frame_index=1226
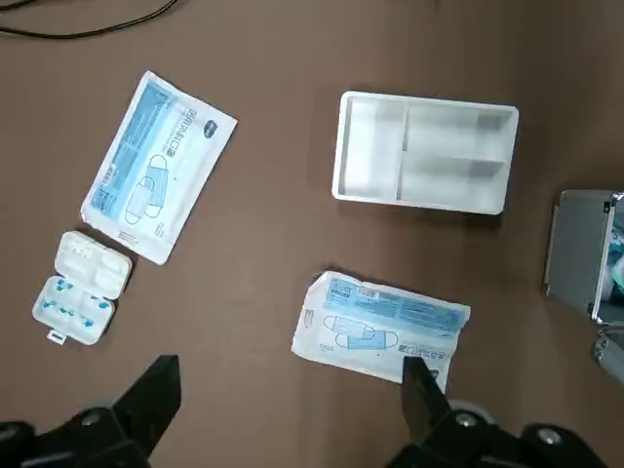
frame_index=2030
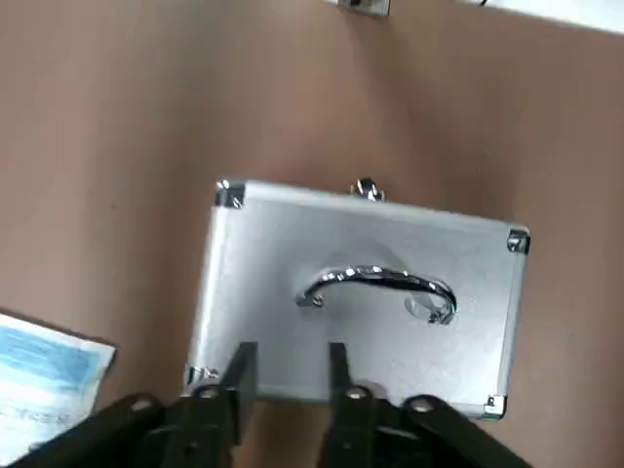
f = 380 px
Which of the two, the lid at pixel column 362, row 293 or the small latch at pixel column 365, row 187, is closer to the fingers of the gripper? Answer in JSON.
{"answer": "lid"}
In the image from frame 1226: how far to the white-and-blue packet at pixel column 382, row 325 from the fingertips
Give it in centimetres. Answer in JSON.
{"answer_cm": 42.9}
